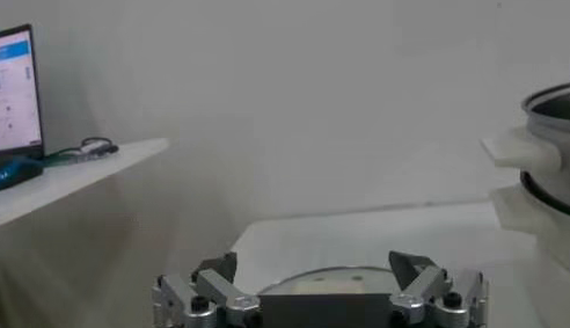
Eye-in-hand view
range to the point at <312, 62>	26.8 inches
farther from viewpoint the point at <209, 143> vs the point at <494, 224>	the point at <209, 143>
the point at <315, 43> camera depth	26.4 inches
the point at <450, 254> range from camera	20.7 inches
the point at <375, 6> camera depth	24.8 inches
depth reading for the point at <368, 58>	25.8 inches
point-to-point distance the point at <494, 224>–the point at <450, 254>	4.5 inches
